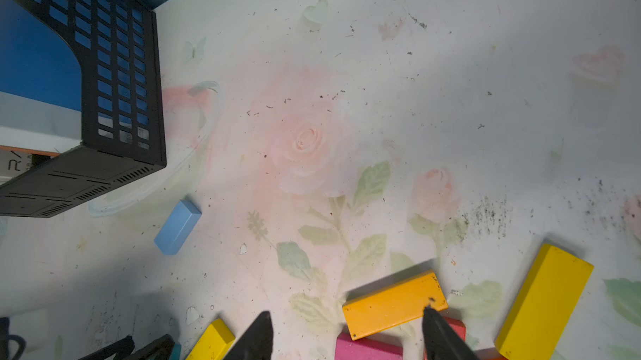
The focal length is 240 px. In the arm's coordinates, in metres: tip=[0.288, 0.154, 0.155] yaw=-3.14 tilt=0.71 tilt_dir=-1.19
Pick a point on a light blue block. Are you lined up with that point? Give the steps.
Light blue block: pixel (182, 221)
Spot straight below the gripper: (389, 265)
Error right in the image ~ -0.252 m
Error up in the image ~ 0.039 m
Image right, in the arm's axes = (cos(yaw), sin(yaw)) = (cos(-3.14), sin(-3.14)) = (-1.000, -0.002)
Image up, in the arm's axes = (-sin(yaw), cos(yaw)) = (0.002, -1.000)
Move = error right * image right + error up * image up = -0.252 * (-1.000, -0.002) + 0.039 * (0.002, -1.000) = (0.252, -0.038) m
New position = tip + move = (0.288, 0.154) + (0.252, -0.038) = (0.540, 0.116) m
Length of the move = sqrt(0.252**2 + (-0.038)**2) = 0.255 m
Lined up (within 0.02 m)? 0.255 >= 0.02, so no
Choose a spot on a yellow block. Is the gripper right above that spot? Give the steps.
Yellow block: pixel (558, 276)
Spot straight below the gripper: (389, 265)
Error right in the image ~ 0.127 m
Error up in the image ~ 0.000 m
Image right, in the arm's axes = (cos(yaw), sin(yaw)) = (cos(-3.14), sin(-3.14)) = (-1.000, -0.002)
Image up, in the arm's axes = (-sin(yaw), cos(yaw)) = (0.002, -1.000)
Move = error right * image right + error up * image up = 0.127 * (-1.000, -0.002) + 0.000 * (0.002, -1.000) = (-0.127, 0.000) m
New position = tip + move = (0.288, 0.154) + (-0.127, 0.000) = (0.161, 0.154) m
Length of the move = sqrt((-0.127)**2 + 0.000**2) = 0.127 m
Lined up (within 0.02 m)? 0.127 >= 0.02, so no
